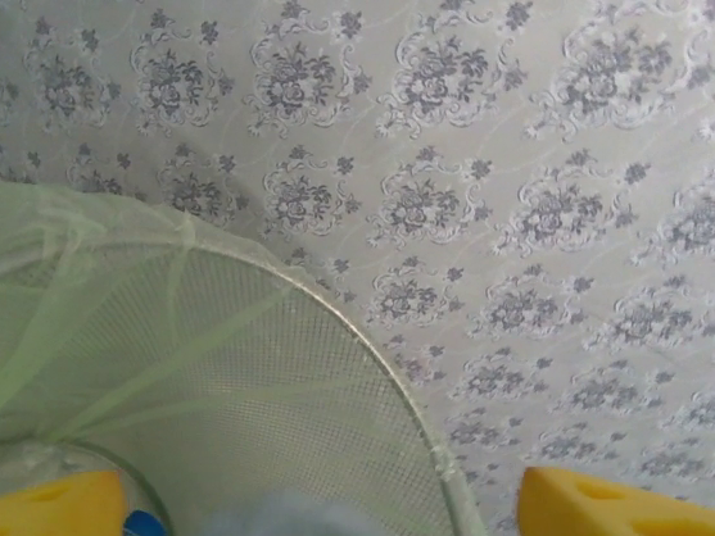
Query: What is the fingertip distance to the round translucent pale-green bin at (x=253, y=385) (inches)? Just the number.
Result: 8.2
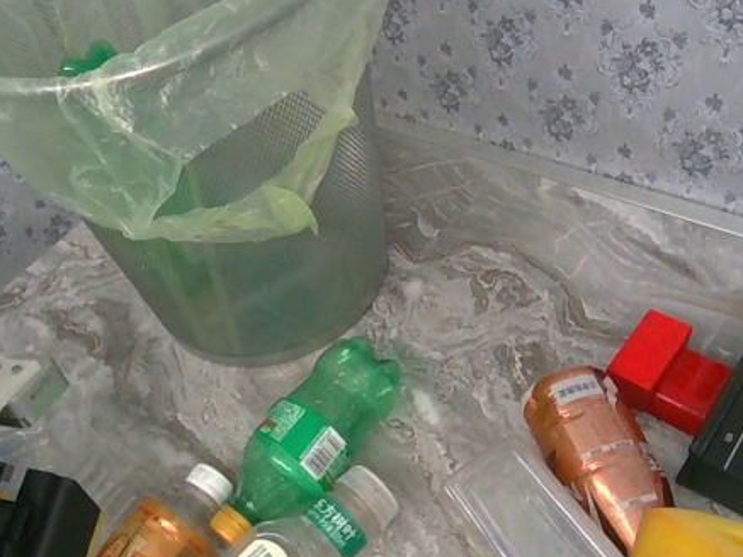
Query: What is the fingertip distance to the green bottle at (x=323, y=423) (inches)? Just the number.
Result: 13.2
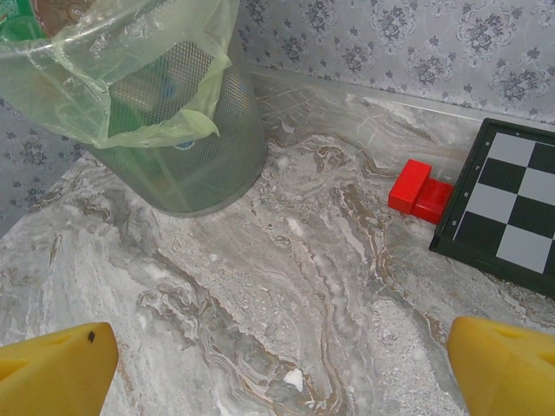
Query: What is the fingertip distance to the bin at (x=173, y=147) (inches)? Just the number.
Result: 11.8
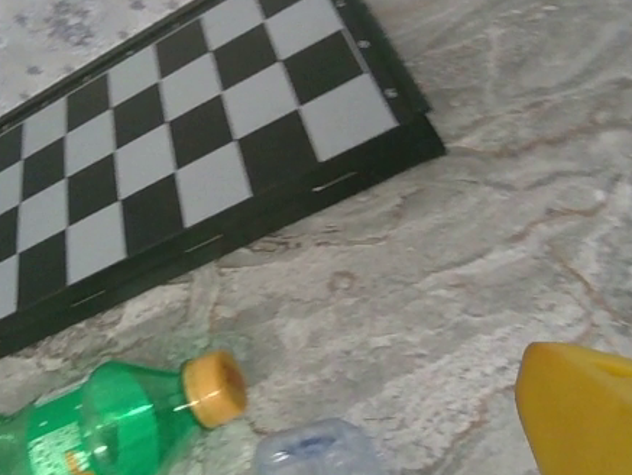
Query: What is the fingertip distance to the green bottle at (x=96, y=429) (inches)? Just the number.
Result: 7.1
